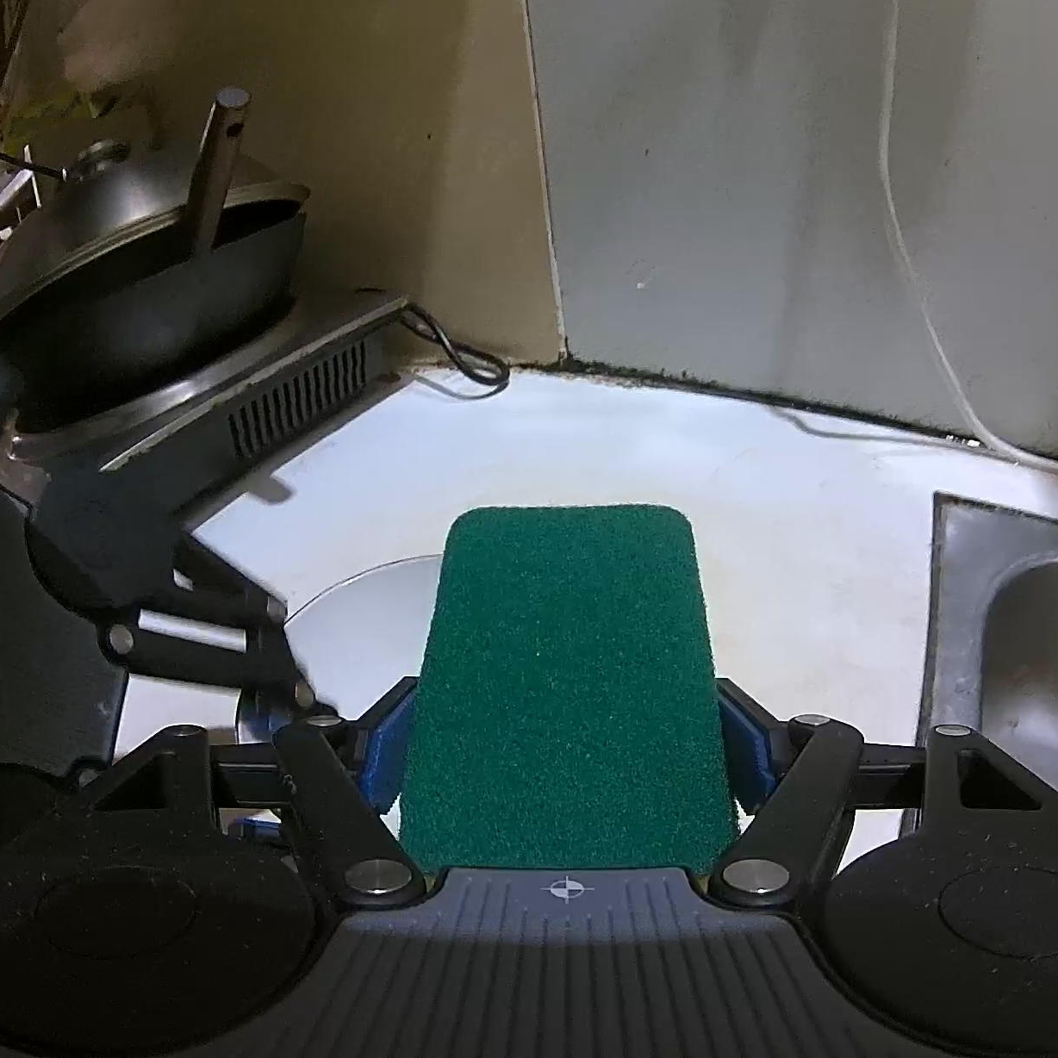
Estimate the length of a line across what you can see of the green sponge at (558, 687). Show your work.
Physical span ~ 6.0 cm
Edges: (418, 687), (715, 688)
Span in pixels = sqrt((715 - 418)**2 + (688 - 687)**2) = 297 px
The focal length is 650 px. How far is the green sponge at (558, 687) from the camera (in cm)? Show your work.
Depth = focal length * physical span / span in pixels = 650 * 6.0 / 297 = 13.1 cm
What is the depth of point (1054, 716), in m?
0.333
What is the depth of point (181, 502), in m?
0.379
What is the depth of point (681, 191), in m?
0.390
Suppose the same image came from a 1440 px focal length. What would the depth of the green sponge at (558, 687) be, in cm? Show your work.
Depth = focal length * physical span / span in pixels = 1440 * 6.0 / 297 = 29.1 cm
